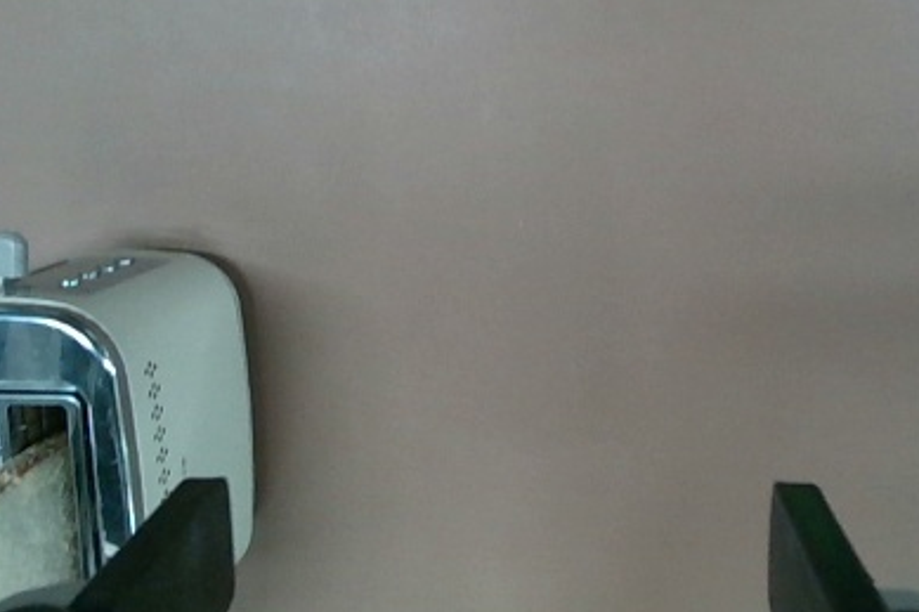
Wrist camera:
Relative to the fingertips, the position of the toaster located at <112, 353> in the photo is higher.
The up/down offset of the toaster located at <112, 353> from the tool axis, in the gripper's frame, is 6 cm down.
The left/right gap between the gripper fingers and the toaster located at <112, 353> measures 24 cm left.
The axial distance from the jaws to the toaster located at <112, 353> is 34 cm.
